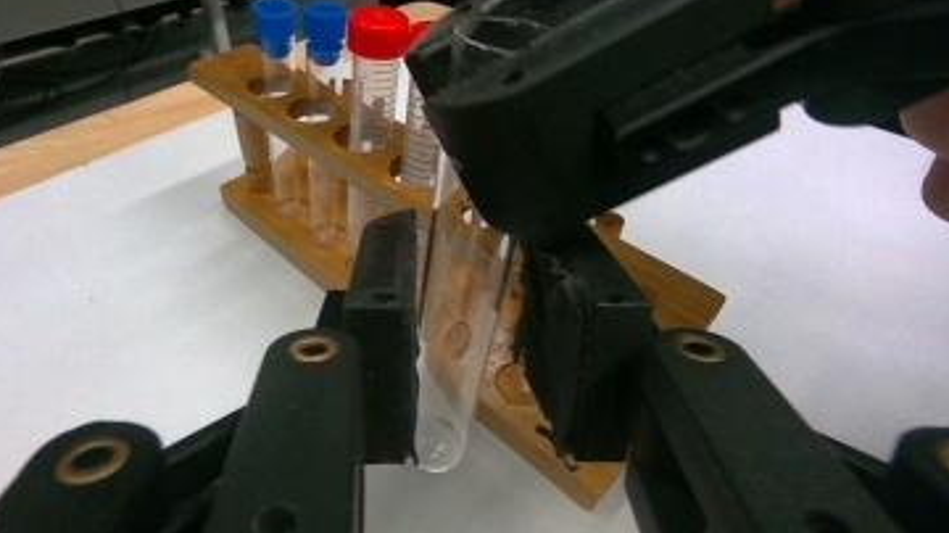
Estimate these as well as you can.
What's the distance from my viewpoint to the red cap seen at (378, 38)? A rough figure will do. Maybe 19cm.
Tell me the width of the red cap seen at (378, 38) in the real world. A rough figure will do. It measures about 2cm.
